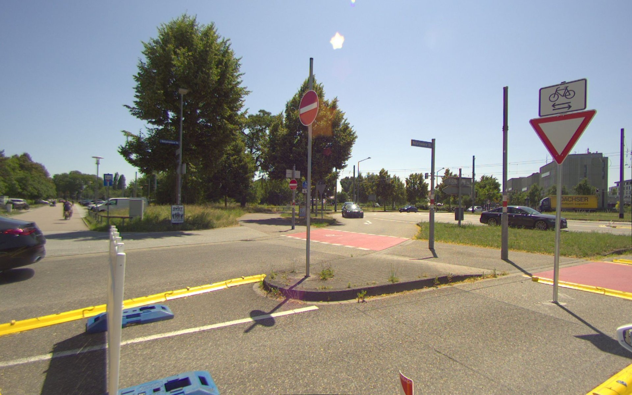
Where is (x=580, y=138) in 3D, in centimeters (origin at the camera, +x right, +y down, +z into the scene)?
(399, -90, 494)

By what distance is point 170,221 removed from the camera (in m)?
16.6

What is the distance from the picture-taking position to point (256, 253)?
8.73 m

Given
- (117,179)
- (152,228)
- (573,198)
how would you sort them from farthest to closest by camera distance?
(573,198), (117,179), (152,228)

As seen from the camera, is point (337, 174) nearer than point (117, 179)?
No

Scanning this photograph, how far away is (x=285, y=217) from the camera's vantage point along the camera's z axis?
27.1 metres

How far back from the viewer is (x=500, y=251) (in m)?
9.65

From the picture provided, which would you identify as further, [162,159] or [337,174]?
[337,174]

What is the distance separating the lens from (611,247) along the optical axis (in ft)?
33.2

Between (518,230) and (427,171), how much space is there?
4200cm

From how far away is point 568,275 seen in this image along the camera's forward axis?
265 inches

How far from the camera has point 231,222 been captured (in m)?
19.8

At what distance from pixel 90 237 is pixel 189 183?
3603 cm

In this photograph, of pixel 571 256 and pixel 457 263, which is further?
pixel 571 256

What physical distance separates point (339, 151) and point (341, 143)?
680 mm

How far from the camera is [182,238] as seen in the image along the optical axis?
12.2m

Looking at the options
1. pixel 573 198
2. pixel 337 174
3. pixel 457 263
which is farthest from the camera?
pixel 573 198

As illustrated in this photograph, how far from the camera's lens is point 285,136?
25.8 m

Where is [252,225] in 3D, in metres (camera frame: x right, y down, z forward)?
(-3.73, 1.42, 18.49)

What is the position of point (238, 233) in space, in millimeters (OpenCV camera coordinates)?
(-3588, 1464, 14495)

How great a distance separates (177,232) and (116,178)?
19.7ft

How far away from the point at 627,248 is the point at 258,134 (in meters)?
39.3

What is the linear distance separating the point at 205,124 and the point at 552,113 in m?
19.7
